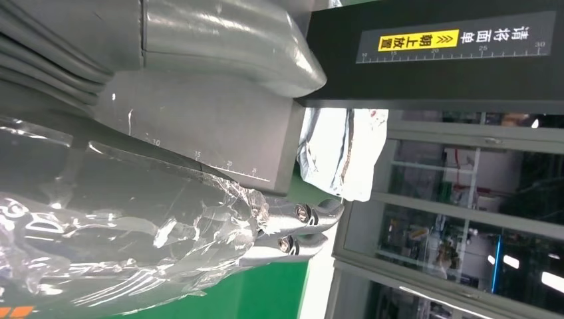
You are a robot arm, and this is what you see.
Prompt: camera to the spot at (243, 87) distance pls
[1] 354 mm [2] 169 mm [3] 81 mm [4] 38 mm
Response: 1

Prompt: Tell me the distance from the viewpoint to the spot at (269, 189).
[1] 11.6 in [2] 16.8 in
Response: 2

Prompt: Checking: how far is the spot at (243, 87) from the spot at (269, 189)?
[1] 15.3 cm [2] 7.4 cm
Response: 1

